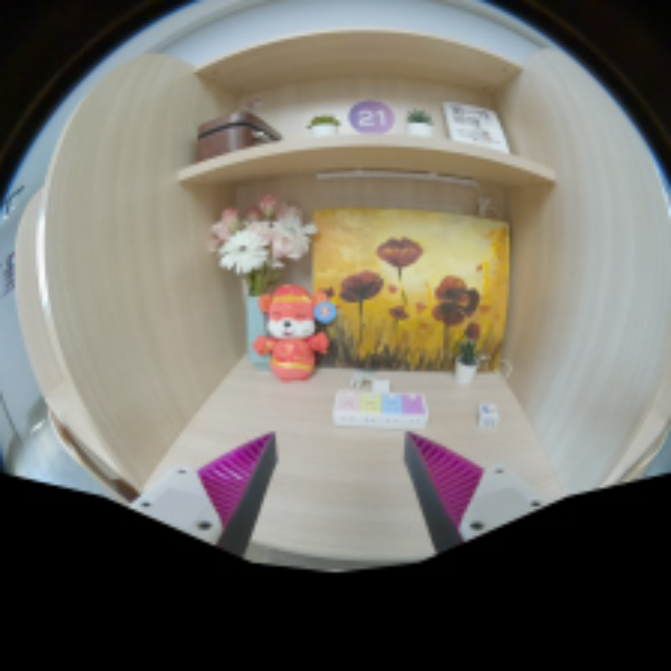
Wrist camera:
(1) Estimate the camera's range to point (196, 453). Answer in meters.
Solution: I'd estimate 0.414 m.
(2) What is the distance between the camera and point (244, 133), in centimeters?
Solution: Estimated at 35.9 cm.
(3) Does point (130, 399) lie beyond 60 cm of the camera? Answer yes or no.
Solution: No
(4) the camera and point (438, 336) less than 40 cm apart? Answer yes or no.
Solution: No
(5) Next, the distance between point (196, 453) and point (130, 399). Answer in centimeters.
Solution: roughly 16.7 cm
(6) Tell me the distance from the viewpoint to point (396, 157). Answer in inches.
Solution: I'd say 15.9 in.
